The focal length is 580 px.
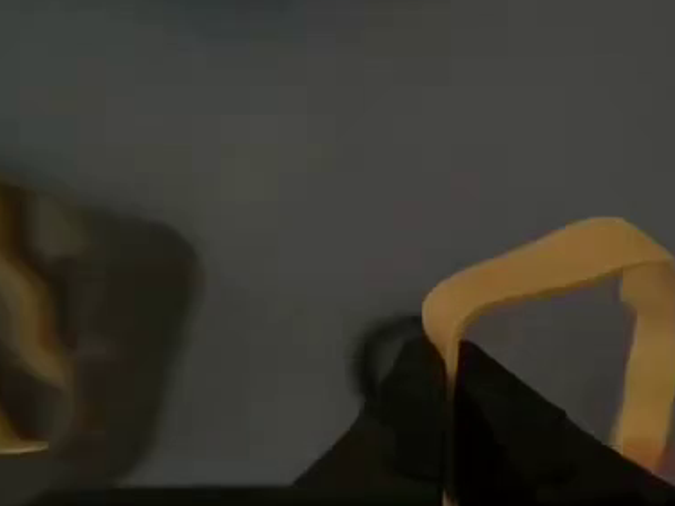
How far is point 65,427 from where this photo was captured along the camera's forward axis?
28.6cm

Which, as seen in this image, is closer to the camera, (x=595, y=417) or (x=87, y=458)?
(x=595, y=417)

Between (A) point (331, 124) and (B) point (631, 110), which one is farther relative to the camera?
(A) point (331, 124)

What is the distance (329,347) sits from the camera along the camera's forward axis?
0.252 metres

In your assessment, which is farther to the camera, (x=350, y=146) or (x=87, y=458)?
(x=87, y=458)

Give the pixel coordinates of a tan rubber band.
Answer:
[591, 293]

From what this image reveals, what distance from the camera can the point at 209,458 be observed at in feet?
0.878

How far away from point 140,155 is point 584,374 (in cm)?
21.7

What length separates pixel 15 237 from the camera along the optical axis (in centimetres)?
29.3

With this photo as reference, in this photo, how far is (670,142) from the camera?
0.697 ft

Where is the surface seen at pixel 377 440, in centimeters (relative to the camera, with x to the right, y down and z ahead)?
(0.5, 2.2, 6.7)

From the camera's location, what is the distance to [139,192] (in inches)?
10.98

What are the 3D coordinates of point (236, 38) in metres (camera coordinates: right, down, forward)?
(-0.044, -0.095, 0.265)

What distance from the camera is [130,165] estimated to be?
280 millimetres

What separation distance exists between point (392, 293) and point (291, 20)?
0.126 metres

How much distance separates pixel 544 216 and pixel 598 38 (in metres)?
0.073

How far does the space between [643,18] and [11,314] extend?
30.6 centimetres

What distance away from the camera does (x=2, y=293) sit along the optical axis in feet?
0.954
